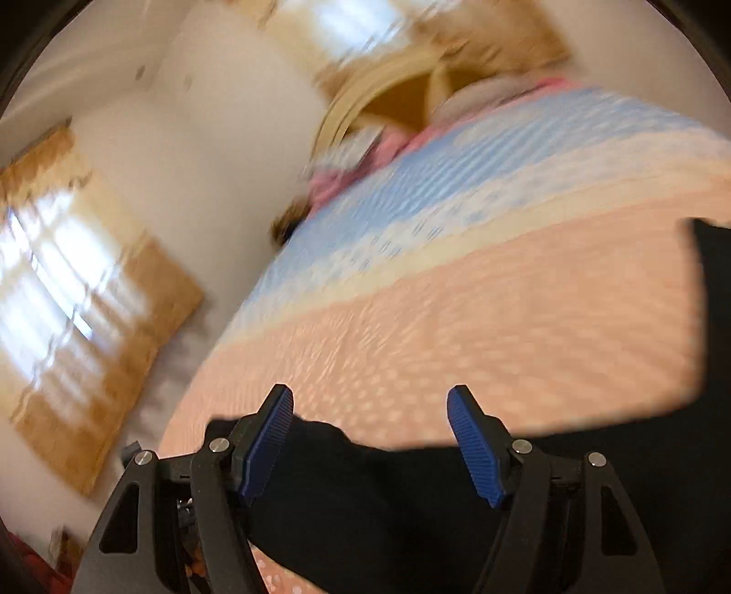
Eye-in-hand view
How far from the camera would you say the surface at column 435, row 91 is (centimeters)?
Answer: 115.0 cm
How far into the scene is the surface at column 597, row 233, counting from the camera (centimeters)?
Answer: 20.0 cm
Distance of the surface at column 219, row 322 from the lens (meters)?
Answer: 1.570 m
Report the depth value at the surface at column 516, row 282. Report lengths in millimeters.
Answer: 231 mm
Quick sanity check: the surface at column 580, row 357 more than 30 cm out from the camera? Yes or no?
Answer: no
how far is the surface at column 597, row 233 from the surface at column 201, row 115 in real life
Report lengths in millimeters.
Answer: 2473 mm
